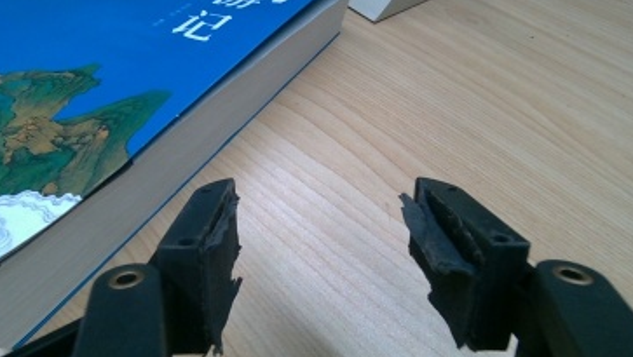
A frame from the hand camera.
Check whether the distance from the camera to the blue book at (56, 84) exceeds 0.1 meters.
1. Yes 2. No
1
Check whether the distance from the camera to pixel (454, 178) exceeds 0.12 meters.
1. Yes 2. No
1
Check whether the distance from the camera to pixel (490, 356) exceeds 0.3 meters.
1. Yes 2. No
2
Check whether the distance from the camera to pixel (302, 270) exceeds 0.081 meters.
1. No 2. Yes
2
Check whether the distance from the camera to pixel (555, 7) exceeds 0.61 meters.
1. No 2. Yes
1
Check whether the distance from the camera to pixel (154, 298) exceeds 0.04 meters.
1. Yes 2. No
1
